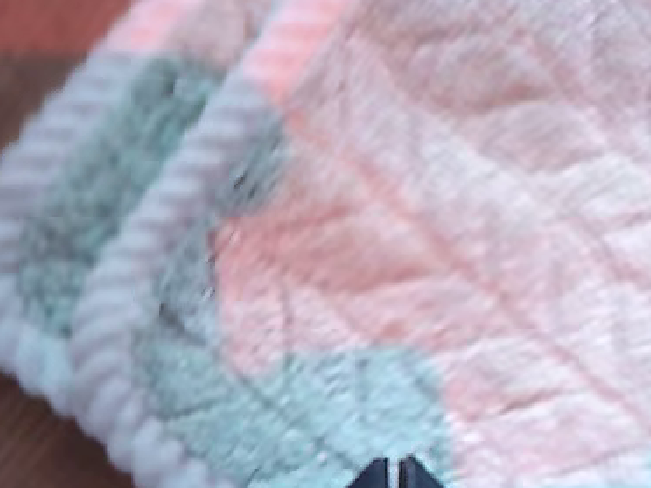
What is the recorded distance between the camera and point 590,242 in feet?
0.538

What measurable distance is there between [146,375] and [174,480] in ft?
0.066

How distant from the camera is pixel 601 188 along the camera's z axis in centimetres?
16.4

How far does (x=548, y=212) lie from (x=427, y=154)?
0.092 feet

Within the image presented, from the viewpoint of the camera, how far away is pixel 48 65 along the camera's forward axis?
0.515 feet

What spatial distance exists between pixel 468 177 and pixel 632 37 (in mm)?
42

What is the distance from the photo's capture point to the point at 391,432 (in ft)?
0.504

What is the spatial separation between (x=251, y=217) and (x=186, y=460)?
48 millimetres

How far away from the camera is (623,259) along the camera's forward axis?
0.539ft

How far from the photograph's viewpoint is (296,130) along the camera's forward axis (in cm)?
15.9

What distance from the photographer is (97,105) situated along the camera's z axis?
0.156 meters

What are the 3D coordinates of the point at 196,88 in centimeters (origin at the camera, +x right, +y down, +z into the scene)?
(-2.5, -3.0, 16.1)

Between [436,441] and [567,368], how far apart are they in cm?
3.2

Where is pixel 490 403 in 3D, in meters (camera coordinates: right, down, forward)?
(0.034, 0.032, 0.158)

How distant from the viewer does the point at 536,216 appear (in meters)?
0.164

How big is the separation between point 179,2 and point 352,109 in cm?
3.9

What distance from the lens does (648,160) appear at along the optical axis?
16.2 cm

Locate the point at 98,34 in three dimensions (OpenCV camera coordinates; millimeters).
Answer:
(-43, -40, 159)
